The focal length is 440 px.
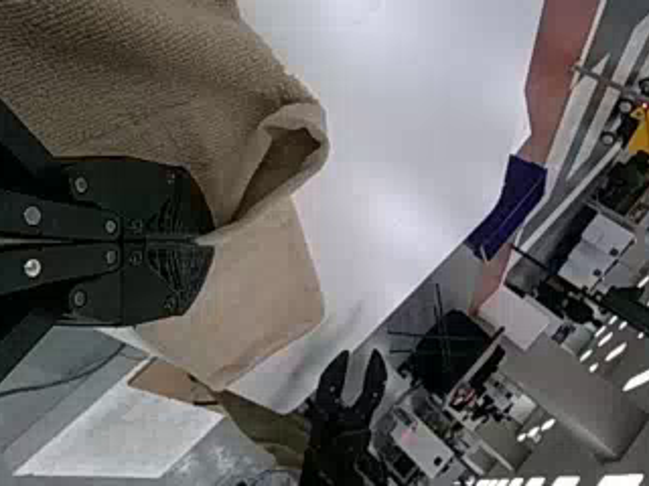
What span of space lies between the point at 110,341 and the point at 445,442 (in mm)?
5400

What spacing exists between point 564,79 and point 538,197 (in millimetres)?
1433

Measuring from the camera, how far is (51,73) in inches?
8.31

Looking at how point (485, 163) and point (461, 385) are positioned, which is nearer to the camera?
point (485, 163)

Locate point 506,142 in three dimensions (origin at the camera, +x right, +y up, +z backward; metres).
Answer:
(0.308, 0.170, -0.718)

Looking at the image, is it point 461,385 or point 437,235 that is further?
point 461,385

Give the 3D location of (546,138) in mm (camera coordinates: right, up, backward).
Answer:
(1949, 917, -3680)

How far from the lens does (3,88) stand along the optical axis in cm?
20.5

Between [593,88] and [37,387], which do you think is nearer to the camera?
[37,387]

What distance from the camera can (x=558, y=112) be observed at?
3487mm

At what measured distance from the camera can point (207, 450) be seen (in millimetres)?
2511

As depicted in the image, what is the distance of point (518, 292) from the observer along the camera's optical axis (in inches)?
281.03

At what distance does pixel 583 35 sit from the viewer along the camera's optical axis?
9.438ft

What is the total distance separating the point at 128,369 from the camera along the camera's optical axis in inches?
64.11

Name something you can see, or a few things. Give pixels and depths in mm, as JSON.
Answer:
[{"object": "brown towel", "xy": [155, 79], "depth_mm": 235}]

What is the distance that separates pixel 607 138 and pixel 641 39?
1629 millimetres

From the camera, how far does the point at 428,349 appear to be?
4112mm

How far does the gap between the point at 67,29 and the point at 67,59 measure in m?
0.01
